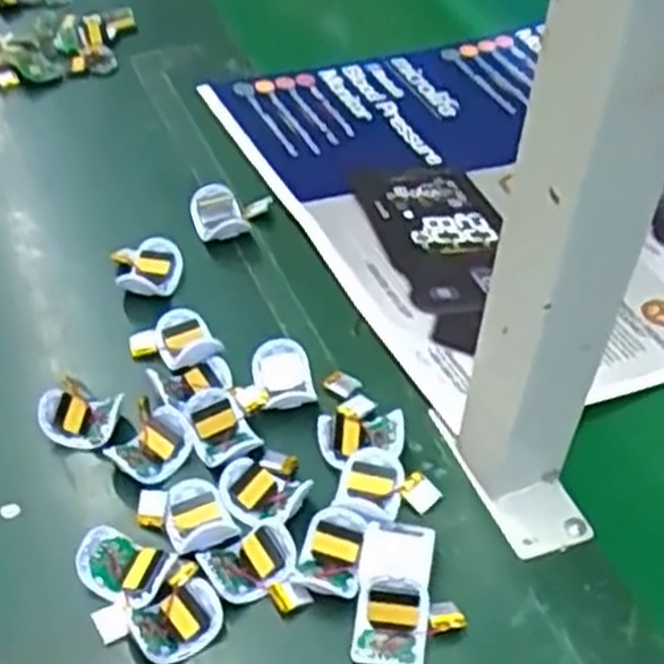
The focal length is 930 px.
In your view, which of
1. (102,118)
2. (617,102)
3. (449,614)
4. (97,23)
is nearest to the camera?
(617,102)

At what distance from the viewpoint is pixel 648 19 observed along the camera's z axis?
278mm

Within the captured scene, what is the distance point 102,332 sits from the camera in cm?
53.3

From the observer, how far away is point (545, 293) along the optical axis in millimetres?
352

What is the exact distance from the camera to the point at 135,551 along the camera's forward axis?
41.7 cm

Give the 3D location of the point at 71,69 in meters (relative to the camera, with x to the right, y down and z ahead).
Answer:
(-0.203, -0.201, 0.744)

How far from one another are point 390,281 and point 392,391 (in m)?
0.088

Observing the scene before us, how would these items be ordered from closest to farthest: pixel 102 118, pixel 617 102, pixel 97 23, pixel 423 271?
pixel 617 102
pixel 423 271
pixel 102 118
pixel 97 23

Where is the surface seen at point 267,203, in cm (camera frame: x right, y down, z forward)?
(-4.2, -8.0, 61.1)

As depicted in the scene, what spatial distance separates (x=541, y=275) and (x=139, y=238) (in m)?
0.310

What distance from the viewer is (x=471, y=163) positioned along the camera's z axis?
26.27 inches

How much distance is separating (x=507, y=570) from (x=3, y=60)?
0.557m

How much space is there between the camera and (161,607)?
396 millimetres

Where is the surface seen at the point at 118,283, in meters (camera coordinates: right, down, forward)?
(-0.125, -0.028, 0.546)

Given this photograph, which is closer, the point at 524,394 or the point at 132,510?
the point at 524,394

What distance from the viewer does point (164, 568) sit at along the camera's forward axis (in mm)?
402

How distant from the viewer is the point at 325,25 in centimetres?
105.3

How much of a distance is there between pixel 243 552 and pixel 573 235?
0.199 meters

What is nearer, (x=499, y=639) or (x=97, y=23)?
(x=499, y=639)

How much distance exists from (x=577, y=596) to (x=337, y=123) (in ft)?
1.326

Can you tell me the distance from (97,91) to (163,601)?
18.18 inches

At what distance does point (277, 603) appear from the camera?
15.84 inches

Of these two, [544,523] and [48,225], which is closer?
[544,523]
